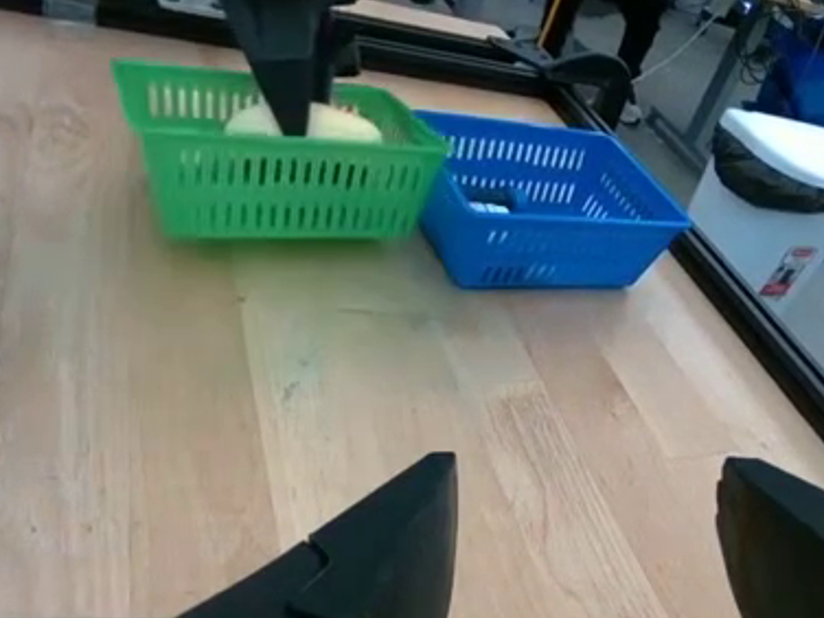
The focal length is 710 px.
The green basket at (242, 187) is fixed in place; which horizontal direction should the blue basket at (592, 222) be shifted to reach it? Left.
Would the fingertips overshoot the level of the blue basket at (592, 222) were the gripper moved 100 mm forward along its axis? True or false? False.
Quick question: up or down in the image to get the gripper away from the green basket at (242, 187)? Down.
